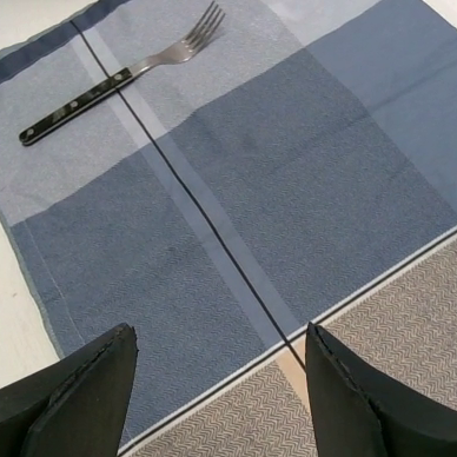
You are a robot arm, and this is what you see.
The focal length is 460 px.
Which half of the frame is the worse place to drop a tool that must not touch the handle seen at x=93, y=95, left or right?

left

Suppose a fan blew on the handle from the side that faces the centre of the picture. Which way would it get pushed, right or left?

left

